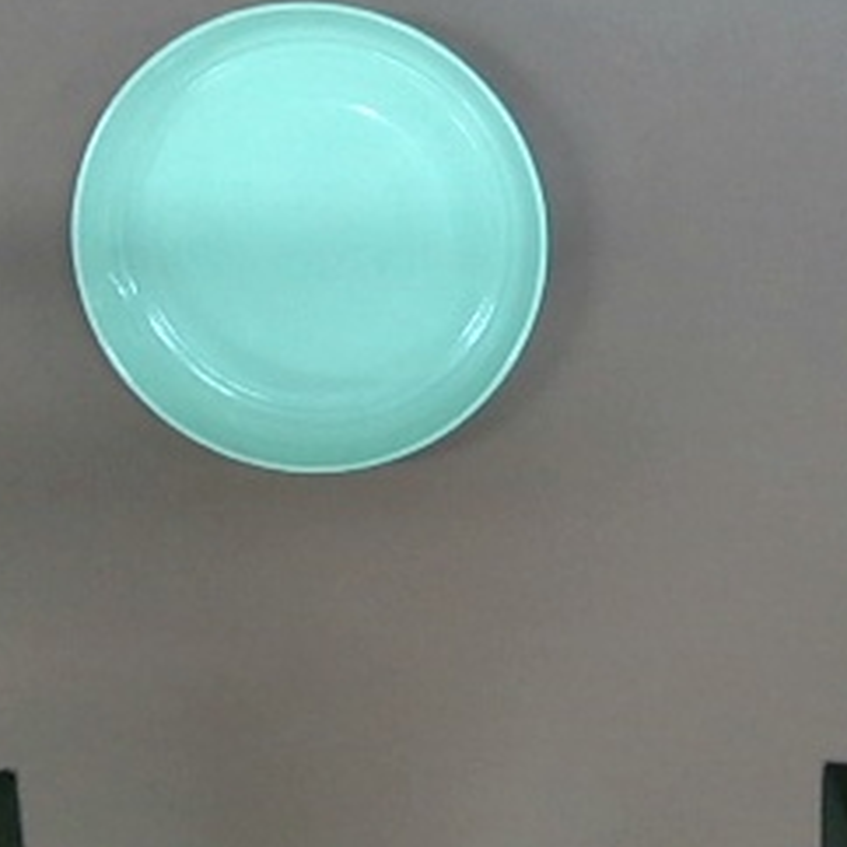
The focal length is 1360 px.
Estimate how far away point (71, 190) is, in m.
0.587
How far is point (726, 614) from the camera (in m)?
0.619
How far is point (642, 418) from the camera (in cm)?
60.2
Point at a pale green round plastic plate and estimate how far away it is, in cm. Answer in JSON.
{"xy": [306, 222], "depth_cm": 58.4}
